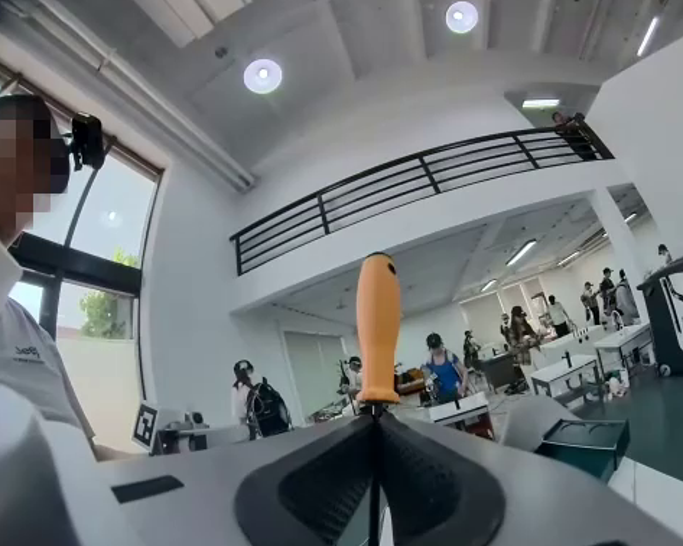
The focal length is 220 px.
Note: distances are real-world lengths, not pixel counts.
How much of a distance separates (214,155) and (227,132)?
35.59 inches

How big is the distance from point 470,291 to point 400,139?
3.897 meters

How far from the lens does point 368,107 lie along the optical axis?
3.329 meters

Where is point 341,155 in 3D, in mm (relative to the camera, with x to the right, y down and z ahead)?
(-41, -1801, 3256)

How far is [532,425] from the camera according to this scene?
0.604 meters

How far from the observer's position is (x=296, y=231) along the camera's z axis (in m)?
3.077

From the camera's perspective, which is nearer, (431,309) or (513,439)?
(513,439)

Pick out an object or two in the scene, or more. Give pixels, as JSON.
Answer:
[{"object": "orange handle", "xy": [379, 324]}]

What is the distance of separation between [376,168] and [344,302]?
8.710ft

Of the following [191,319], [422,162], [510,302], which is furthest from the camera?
[510,302]

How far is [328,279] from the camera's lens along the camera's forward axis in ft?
10.961

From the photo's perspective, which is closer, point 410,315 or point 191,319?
point 191,319

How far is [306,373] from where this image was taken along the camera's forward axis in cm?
411.3

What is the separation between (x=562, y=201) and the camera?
183.7 centimetres

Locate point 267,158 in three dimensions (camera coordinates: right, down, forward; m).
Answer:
(-1.331, -2.040, 3.769)

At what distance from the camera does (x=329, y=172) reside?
3.224 metres

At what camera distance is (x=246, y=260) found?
10.660ft

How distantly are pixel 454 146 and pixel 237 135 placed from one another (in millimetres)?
3696
